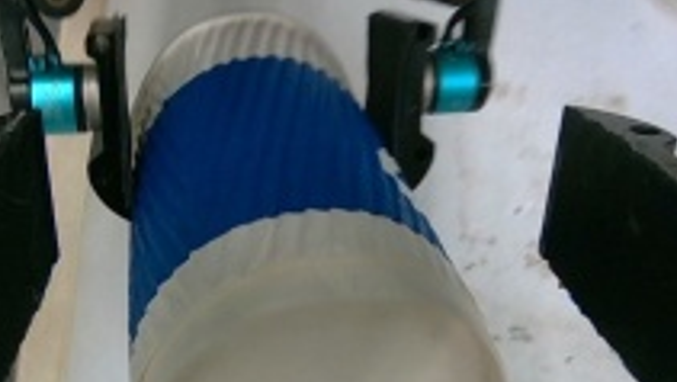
Tell me the distance from the viewpoint to the surface at 72,184. Give it in centimeters. 23.8
In this picture, how far from the camera is the surface at 184,200 in centimeters? 11.4
For this image, determine the depth of the surface at 463,178. Give it in centimeters. 27.9
